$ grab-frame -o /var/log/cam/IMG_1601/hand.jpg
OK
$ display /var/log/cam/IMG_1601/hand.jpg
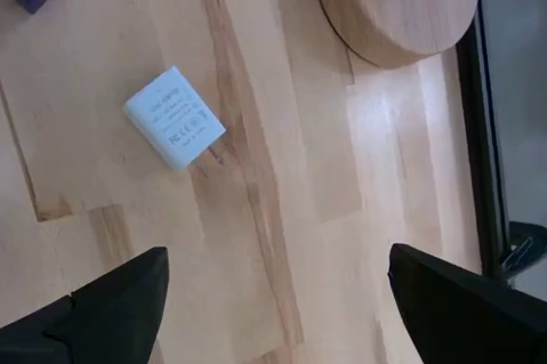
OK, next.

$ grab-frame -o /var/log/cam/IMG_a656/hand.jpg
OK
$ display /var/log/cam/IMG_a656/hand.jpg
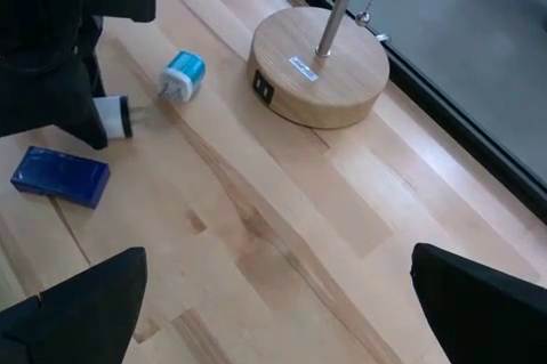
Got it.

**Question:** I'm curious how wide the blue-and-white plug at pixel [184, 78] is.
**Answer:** Best guess: 3.5 centimeters.

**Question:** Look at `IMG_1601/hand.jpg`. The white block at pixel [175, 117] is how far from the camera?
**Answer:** It's roughly 20.4 centimeters from the lens.

